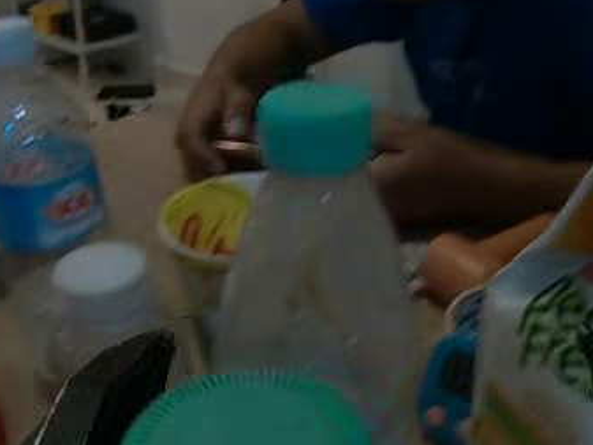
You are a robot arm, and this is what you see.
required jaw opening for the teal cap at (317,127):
3 centimetres
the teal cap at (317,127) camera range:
18 centimetres
